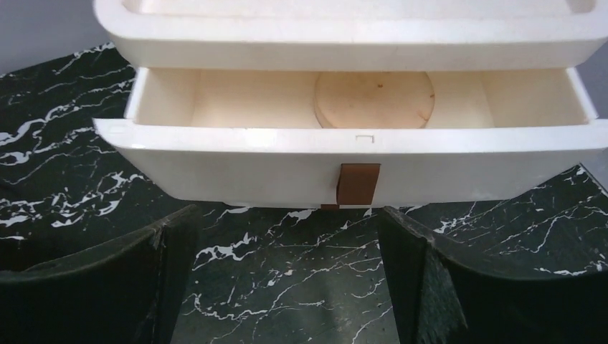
<question>How far does the hand need to go straight ahead to be even with the top drawer @ [271, 35]? Roughly is fine.</question>
<answer>About 7 cm</answer>
